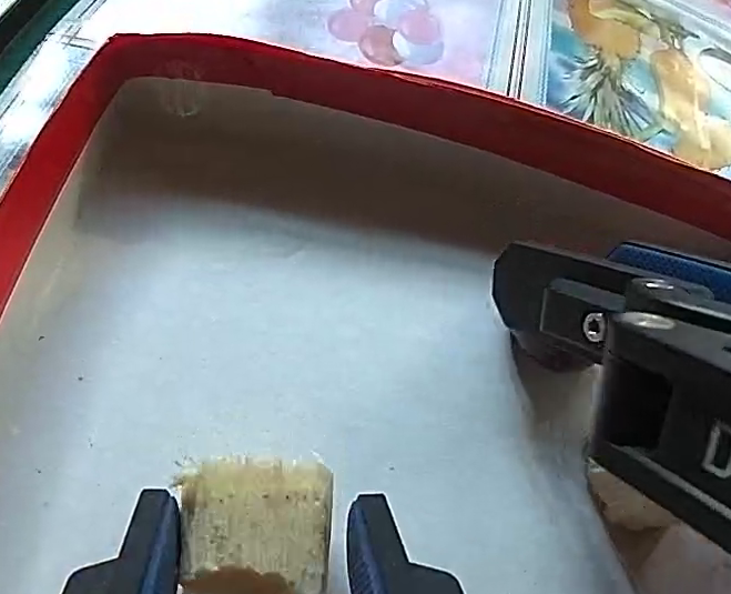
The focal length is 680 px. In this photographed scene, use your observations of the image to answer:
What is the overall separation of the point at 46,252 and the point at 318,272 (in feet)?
0.215

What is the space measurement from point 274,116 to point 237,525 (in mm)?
109

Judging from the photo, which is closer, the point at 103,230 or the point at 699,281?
the point at 699,281

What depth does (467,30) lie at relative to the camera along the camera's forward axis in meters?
0.233

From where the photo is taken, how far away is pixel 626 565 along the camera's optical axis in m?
0.143

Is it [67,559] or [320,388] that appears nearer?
[67,559]

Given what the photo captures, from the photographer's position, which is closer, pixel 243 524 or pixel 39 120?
pixel 243 524

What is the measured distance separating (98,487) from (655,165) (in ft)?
0.524

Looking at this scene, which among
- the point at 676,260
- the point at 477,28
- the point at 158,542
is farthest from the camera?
the point at 477,28

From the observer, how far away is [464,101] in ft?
0.554

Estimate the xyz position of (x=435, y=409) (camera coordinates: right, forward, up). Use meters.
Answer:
(0.016, 0.154, -0.025)

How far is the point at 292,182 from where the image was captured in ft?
0.573

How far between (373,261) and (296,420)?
46mm

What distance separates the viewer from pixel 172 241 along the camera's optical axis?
0.533 feet

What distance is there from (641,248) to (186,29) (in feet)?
0.511

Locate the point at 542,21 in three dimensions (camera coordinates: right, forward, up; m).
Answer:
(0.072, 0.246, 0.106)

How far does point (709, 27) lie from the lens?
10.83 inches

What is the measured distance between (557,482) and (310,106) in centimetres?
11.2

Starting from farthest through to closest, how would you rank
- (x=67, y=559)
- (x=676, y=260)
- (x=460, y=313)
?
(x=460, y=313) → (x=676, y=260) → (x=67, y=559)

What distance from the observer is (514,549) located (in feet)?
0.460

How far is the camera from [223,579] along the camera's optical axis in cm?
10.5

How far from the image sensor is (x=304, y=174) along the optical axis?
175mm

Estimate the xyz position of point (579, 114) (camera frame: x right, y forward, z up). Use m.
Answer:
(0.074, 0.220, 0.062)
